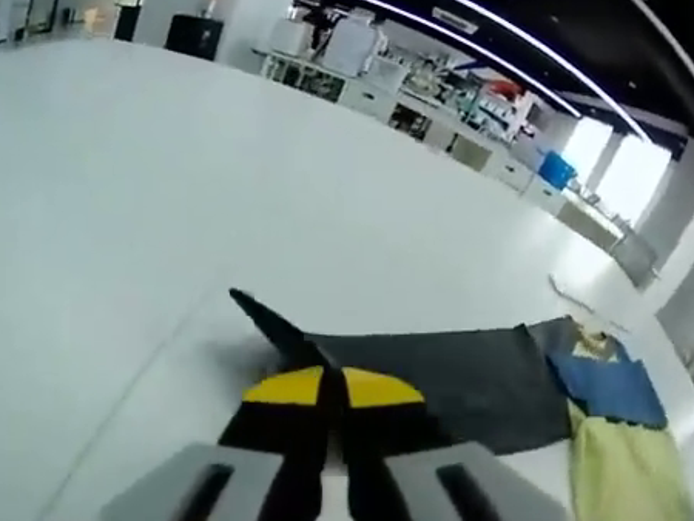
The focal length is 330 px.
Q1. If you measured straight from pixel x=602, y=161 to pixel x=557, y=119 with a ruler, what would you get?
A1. 161 centimeters.

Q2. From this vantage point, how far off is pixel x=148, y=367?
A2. 15 centimeters.

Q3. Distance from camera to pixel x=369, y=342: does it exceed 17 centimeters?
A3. Yes.

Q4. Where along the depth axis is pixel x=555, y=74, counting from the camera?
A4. 500 centimeters.

